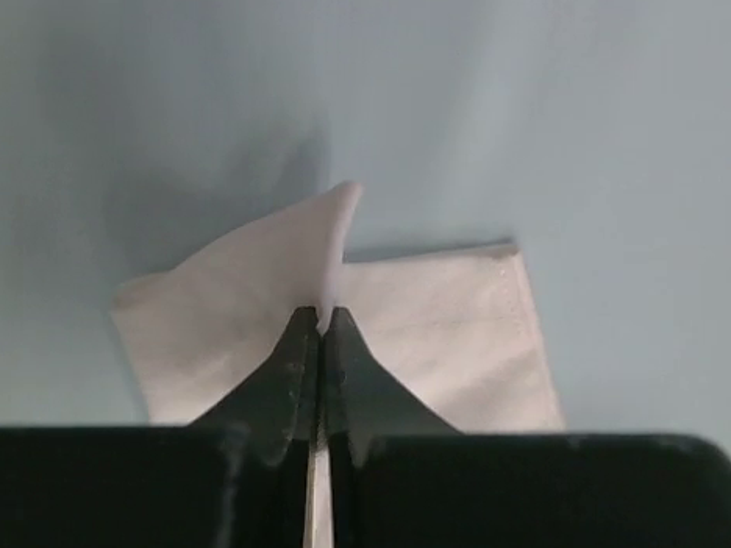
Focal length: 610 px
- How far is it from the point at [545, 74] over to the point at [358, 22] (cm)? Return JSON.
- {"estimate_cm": 4.7}
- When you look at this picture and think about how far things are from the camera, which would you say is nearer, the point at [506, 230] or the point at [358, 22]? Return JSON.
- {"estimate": "point at [358, 22]"}
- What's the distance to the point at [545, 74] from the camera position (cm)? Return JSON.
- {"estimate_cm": 14.5}
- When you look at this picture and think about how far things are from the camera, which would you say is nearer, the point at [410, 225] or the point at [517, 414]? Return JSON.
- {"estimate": "point at [410, 225]"}
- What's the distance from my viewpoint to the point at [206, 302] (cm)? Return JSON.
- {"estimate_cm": 15.1}
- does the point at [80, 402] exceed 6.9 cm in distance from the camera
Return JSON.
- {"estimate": true}
